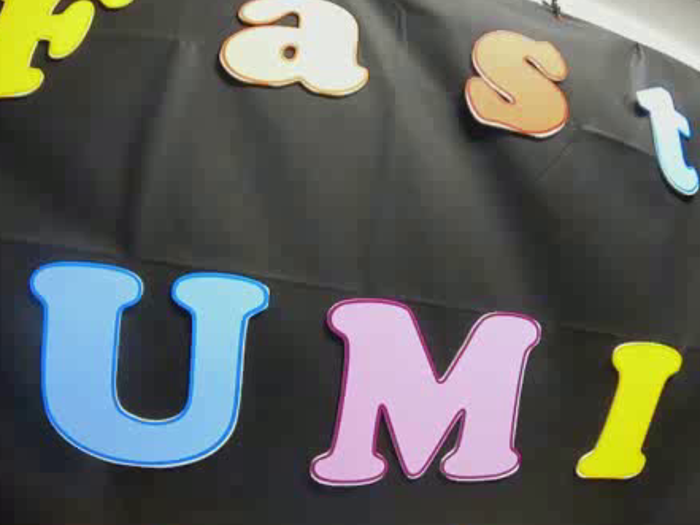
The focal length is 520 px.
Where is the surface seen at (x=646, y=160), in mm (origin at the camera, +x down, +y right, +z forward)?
(-248, 596, 882)

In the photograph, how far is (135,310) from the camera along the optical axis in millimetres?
657

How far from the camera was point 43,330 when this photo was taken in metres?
0.622

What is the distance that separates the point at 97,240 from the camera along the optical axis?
657 mm

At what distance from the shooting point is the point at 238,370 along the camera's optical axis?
672 mm

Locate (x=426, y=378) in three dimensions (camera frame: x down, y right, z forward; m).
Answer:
(0.195, 0.116, 0.736)

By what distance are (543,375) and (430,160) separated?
0.439 m

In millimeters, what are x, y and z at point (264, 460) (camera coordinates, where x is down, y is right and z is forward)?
(326, -123, 677)

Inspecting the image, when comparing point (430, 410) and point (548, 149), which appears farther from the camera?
point (548, 149)

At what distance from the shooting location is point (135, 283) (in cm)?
65.3

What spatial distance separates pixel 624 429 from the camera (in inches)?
31.24

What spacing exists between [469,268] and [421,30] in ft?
1.694

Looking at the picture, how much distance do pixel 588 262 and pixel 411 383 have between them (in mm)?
400

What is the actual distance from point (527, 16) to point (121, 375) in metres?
1.085

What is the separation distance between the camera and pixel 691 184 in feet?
2.924

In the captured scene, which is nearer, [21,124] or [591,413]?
[21,124]

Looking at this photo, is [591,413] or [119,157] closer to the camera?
[119,157]

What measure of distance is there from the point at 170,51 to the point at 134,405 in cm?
63.3

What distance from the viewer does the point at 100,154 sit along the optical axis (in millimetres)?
681

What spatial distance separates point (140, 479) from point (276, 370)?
28.5 centimetres

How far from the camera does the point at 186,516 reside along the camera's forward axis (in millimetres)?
648
